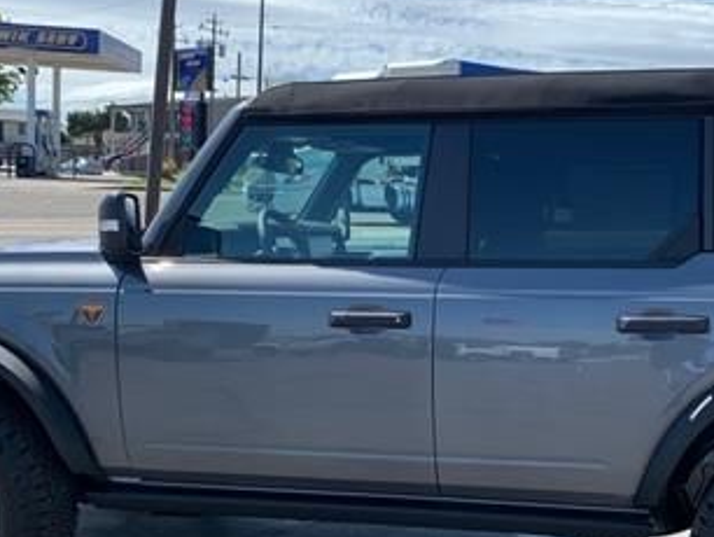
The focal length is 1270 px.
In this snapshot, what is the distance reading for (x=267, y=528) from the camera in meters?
6.01

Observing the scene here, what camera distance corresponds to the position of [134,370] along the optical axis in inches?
179

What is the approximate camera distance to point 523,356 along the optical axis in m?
4.07

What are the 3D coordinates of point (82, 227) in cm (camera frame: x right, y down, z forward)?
(-536, -77, 2562)

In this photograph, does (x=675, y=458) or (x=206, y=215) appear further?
(x=206, y=215)

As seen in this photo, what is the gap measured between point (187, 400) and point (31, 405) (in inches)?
22.5

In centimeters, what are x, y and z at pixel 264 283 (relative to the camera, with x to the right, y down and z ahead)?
(-32, 5, 444)

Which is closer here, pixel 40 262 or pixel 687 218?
pixel 687 218

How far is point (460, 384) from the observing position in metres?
4.15

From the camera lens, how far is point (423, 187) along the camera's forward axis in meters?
4.38

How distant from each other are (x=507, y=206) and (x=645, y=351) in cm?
70

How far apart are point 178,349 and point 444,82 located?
51.5 inches

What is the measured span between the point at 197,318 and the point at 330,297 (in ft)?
1.61

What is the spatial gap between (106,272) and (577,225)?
1703mm

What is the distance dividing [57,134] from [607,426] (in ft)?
210

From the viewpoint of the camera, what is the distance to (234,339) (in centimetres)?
442

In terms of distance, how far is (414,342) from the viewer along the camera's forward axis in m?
4.19

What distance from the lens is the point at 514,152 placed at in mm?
4311

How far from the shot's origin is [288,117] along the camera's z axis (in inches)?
182

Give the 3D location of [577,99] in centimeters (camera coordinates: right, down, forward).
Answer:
(74, -56, 425)
